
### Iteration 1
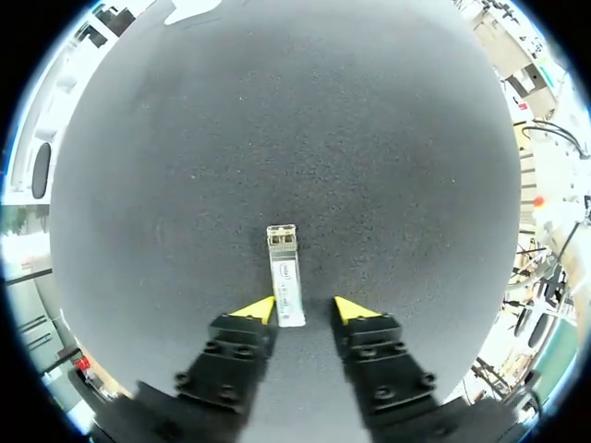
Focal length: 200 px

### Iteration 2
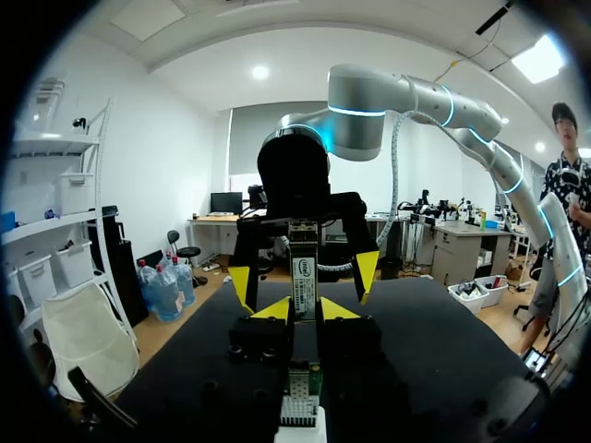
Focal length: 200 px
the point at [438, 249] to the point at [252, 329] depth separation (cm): 157
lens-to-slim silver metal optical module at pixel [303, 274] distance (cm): 11
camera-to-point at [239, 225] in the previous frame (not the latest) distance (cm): 10
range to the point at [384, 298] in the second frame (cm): 47
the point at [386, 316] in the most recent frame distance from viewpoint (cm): 38
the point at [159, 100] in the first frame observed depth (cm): 9
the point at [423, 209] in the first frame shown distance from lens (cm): 10
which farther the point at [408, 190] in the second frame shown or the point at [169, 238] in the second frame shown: point at [408, 190] in the second frame shown
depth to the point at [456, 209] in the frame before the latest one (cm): 10
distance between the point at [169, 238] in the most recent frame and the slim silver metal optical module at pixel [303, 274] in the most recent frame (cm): 232
